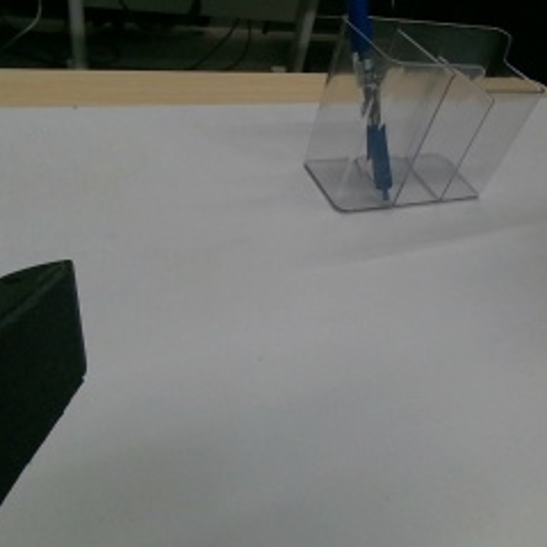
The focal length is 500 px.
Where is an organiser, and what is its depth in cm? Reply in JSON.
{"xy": [459, 99], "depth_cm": 28.8}
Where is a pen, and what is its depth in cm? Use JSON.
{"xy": [361, 33], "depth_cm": 28.0}
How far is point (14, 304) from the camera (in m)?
0.072
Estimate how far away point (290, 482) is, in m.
0.191
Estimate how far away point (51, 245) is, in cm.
25.1
